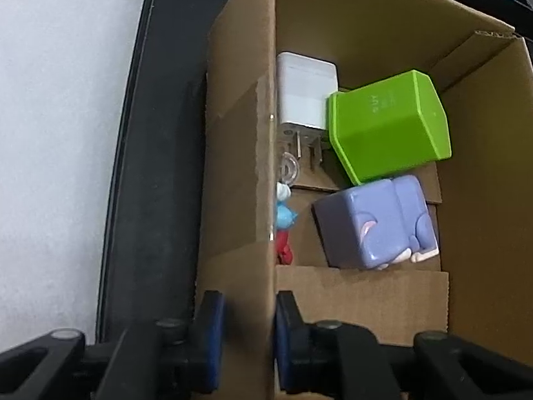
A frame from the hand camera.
Suppose a robot drags the green block at x=388, y=126 a little to the left. Relative to the image, is that away from the centre or toward the centre? toward the centre
If the camera photo were rotated 180 degrees, which side of the green block at x=388, y=126 would the white charger appear on: right or left? right
In a left-right mirrored copy of this photo, which side shows the purple cube at x=375, y=222, right or left? left
